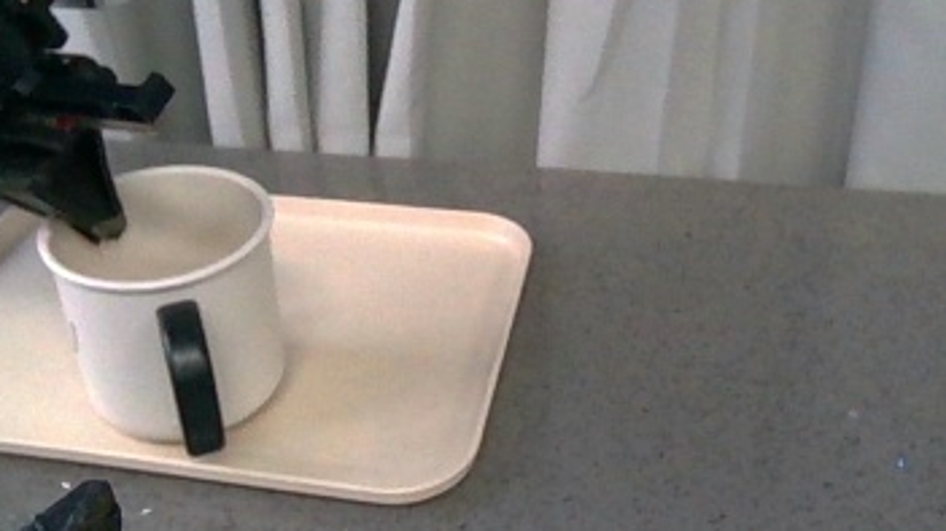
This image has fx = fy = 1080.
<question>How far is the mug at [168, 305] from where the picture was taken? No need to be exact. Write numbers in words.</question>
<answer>Forty-one centimetres</answer>
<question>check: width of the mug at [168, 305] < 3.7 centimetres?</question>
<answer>No</answer>
